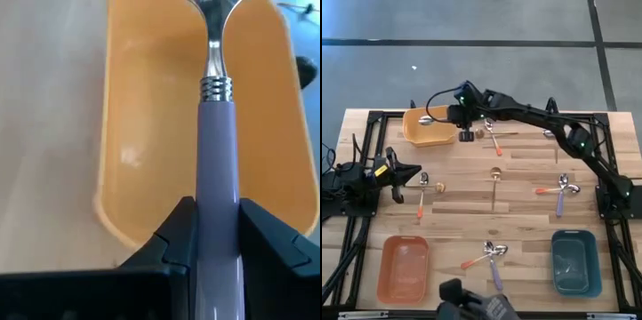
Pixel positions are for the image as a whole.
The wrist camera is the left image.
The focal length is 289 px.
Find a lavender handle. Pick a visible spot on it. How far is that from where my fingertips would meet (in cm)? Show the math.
Where the fingertips would meet: pixel (224, 209), depth ≈ 10.9 cm
Lavender handle: pixel (216, 192), depth ≈ 9.4 cm
Ahead = object depth − fingertip depth = 9.4 − 10.9 = -1.5 cm
Right of the fingertips ≈ -0.4 cm
Down from the fingertips ≈ -0.8 cm
Distance = √(ahead² + right² + down²) = √((-1.5)² + (-0.4)² + (-0.8)²) = 1.7 cm
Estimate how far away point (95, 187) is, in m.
0.22
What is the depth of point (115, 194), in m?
0.22
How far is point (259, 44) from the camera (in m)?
0.26
